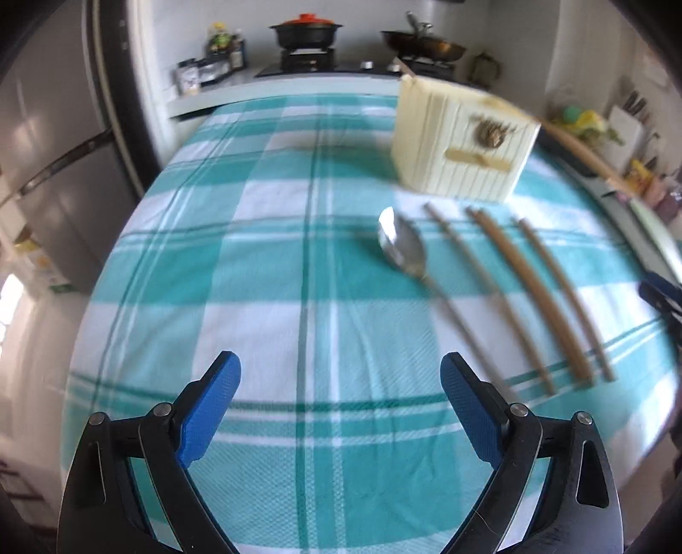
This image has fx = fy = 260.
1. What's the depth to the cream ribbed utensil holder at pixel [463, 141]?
23 centimeters
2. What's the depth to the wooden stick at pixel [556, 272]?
23 centimeters
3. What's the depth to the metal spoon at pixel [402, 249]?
22 centimeters
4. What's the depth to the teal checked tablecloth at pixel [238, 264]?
22 centimeters
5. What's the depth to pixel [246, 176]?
31 centimeters
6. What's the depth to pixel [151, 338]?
17 centimeters
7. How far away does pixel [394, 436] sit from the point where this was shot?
14 centimeters
